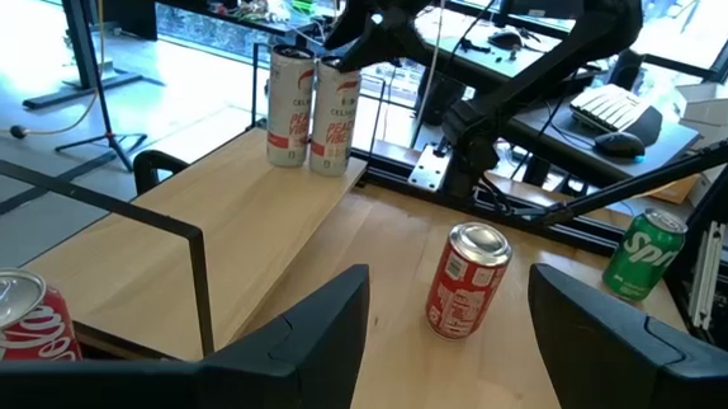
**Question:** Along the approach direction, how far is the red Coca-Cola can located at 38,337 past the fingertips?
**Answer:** 10.6 centimetres

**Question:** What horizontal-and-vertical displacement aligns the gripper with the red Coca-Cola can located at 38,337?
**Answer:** Left by 23.3 centimetres, down by 10.0 centimetres

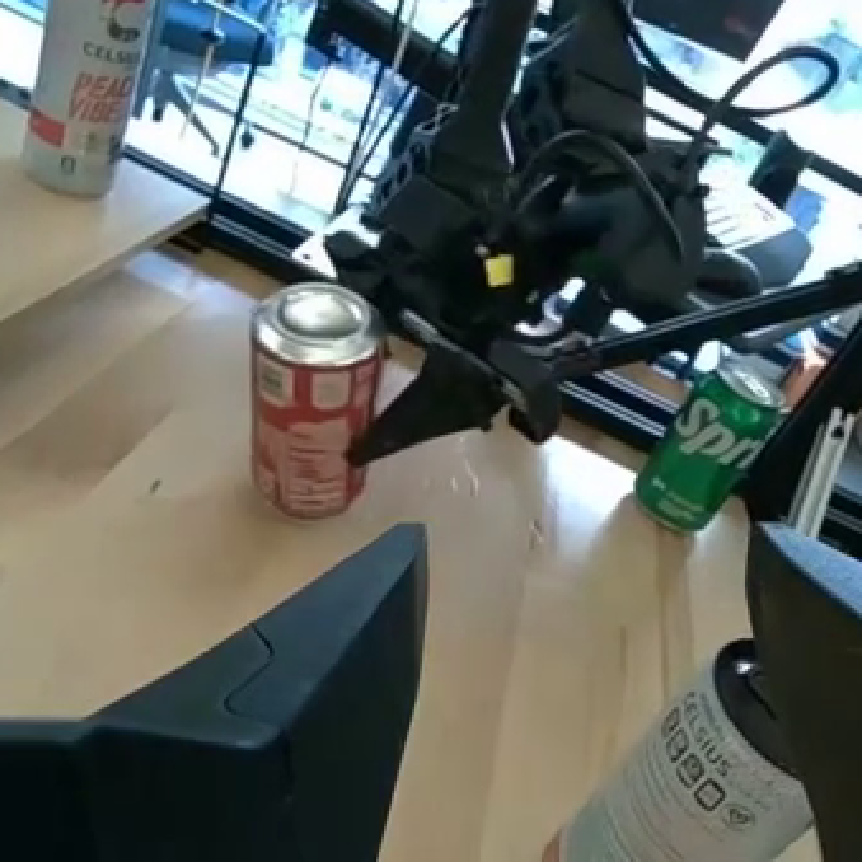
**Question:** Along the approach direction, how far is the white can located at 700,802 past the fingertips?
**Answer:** 10.2 centimetres

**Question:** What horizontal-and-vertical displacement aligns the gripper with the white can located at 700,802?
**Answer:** Right by 4.9 centimetres, down by 14.6 centimetres

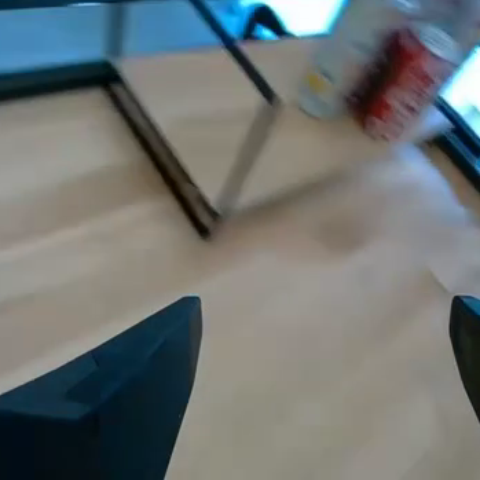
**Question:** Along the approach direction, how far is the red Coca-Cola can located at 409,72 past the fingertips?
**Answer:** 40.0 centimetres

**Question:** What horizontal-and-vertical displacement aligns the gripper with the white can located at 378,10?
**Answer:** Right by 8.2 centimetres, up by 11.5 centimetres

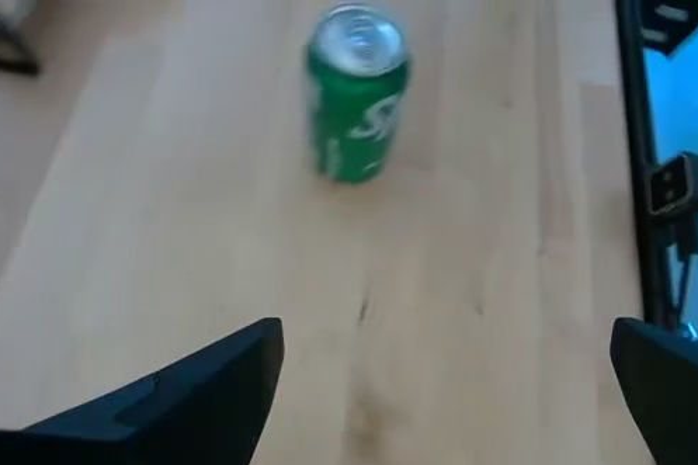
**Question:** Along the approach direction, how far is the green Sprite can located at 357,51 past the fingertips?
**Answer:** 19.4 centimetres

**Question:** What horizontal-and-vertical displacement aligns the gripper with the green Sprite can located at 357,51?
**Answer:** Left by 3.6 centimetres, up by 7.9 centimetres

